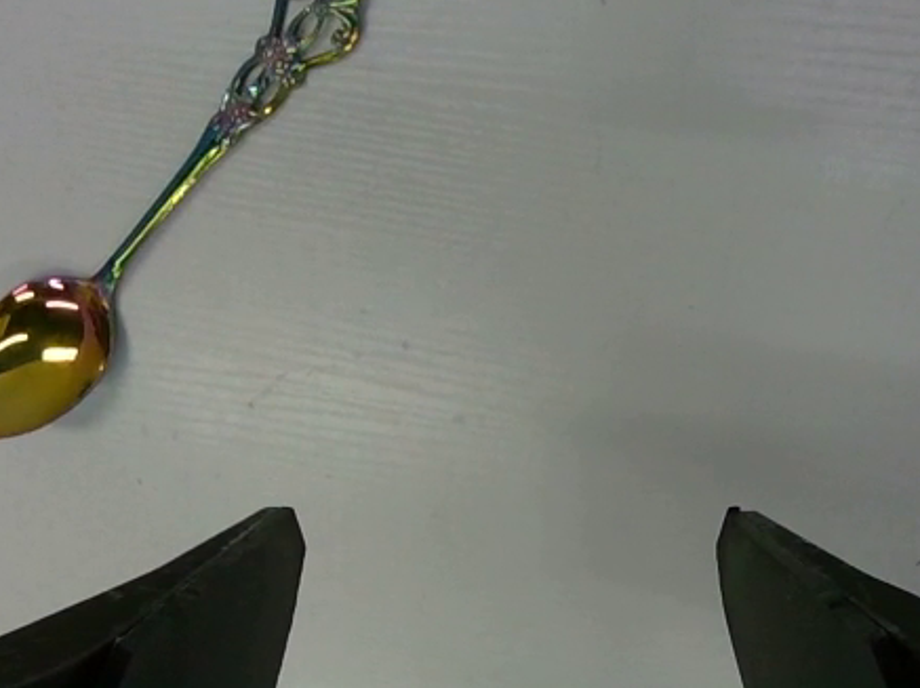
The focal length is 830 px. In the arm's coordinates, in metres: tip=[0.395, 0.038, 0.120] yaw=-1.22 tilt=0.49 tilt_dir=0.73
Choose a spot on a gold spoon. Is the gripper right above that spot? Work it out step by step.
Gold spoon: pixel (28, 362)
Going straight down, the gripper lands at: (583, 334)
Gap right in the image ≈ -0.180 m
Gap up in the image ≈ -0.011 m
Image right, in the arm's axes = (cos(yaw), sin(yaw)) = (cos(-1.22), sin(-1.22)) = (0.344, -0.939)
Image up, in the arm's axes = (-sin(yaw), cos(yaw)) = (0.939, 0.344)
Move = gap right × image right + gap up × image up = -0.180 × (0.344, -0.939) + (-0.011) × (0.939, 0.344) = (-0.072, 0.165) m
New position = tip + move = (0.395, 0.038) + (-0.072, 0.165) = (0.323, 0.203) m
Distance to move = √((-0.072)² + 0.165²) = 0.180 m
Lined up (within 0.02 m)? 0.180 ≥ 0.02, so no
